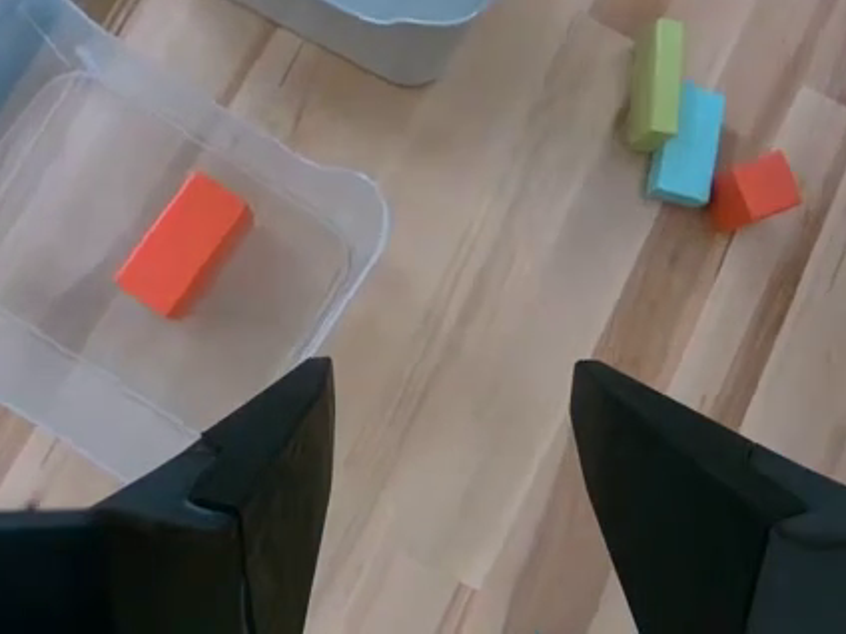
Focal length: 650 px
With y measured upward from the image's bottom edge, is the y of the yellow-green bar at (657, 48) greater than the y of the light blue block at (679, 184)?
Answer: Yes
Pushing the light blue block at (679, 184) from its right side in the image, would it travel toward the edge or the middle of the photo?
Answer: The middle
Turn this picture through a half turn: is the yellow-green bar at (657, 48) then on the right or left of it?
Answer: Left
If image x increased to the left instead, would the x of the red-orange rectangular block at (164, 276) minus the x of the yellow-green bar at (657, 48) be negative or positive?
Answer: Positive
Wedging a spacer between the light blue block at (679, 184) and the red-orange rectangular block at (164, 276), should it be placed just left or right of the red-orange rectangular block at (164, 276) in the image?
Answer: Right
